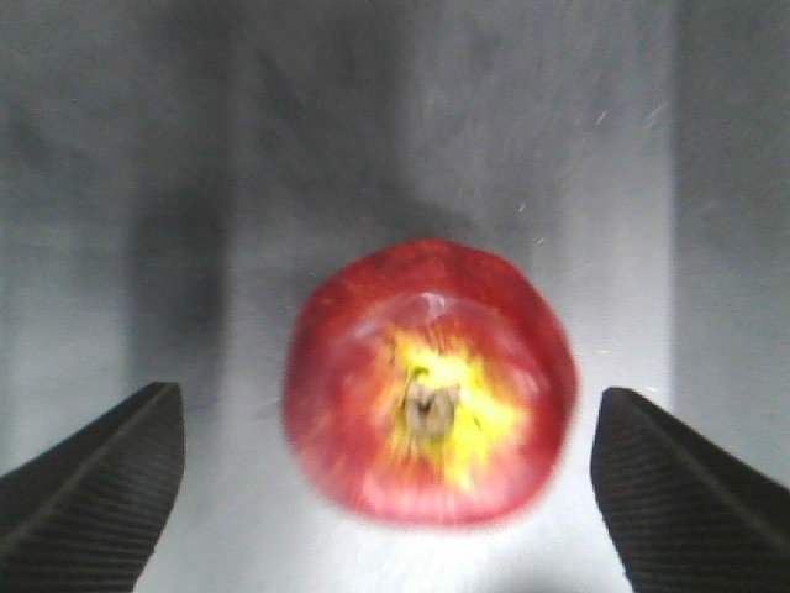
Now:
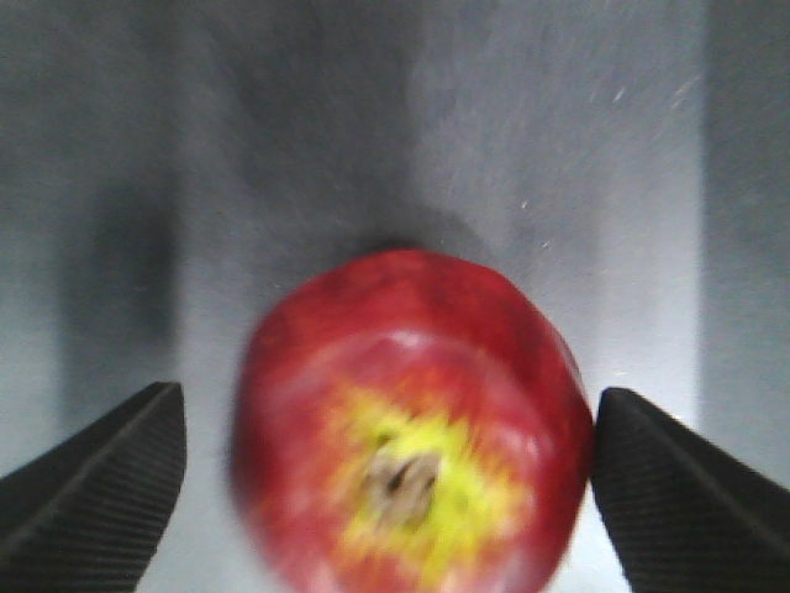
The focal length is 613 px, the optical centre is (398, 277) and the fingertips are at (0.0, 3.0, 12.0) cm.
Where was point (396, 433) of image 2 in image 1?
[427, 368]
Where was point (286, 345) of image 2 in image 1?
[340, 304]
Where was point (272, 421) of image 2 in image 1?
[330, 358]
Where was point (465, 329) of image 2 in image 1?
[483, 294]
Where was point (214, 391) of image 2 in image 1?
[258, 363]
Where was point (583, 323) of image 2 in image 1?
[571, 308]
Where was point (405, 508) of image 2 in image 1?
[434, 424]
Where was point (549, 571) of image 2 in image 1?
[544, 476]
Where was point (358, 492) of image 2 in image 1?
[397, 412]
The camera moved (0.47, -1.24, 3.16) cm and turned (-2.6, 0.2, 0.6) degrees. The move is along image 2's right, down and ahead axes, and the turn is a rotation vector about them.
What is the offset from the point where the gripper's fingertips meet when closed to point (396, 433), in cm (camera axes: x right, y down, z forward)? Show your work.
Same point in image 1: (427, 368)
Lens distortion: small
Without the rotation = (427, 368) rotated by (2.6, -0.2, -0.6) degrees = (425, 339)
Shift in y = 339 - 433 = -94 px
Pixels from centre = 339 - 277 = 62 px
Depth = (focal length × move down - pixels from centre × move ahead) / shift = (613 × (-1.24) - 62 × 3.16) / (-94) = (-760.12 - 195.92) / (-94) = -956.04 / (-94) = 10.2 cm
Right of the camera = (x - centre x) × depth / focal length = (396 - 398) × 10.2 / 613 = 0.0 cm
Down from the camera = (y - centre y) × depth / focal length = (433 - 277) × 10.2 / 613 = 2.6 cm
Offset = (right, down, depth) - fingertips = (0.0, 2.6, 10.2) - (0.0, 3.0, 12.0) = (0.0, -0.4, -1.8) cm
Between the fingers? maybe
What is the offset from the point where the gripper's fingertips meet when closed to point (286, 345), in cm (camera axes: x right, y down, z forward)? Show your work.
Same point in image 1: (340, 304)
Lens distortion: small
Without the rotation = (340, 304) rotated by (2.6, -0.2, -0.6) degrees = (338, 277)
Shift in y = 277 - 345 = -68 px
Pixels from centre = 277 - 277 = 0 px
Depth = (focal length × move down - pixels from centre × move ahead) / shift = (613 × (-1.24) - 0 × 3.16) / (-68) = (-760.12 - 0) / (-68) = -760.12 / (-68) = 11.2 cm
Right of the camera = (x - centre x) × depth / focal length = (286 - 398) × 11.2 / 613 = -2.0 cm
Down from the camera = (y - centre y) × depth / focal length = (345 - 277) × 11.2 / 613 = 1.2 cm
Offset = (right, down, depth) - fingertips = (-2.0, 1.2, 11.2) - (0.0, 3.0, 12.0) = (-2.0, -1.8, -0.8) cm
Between the fingers? no
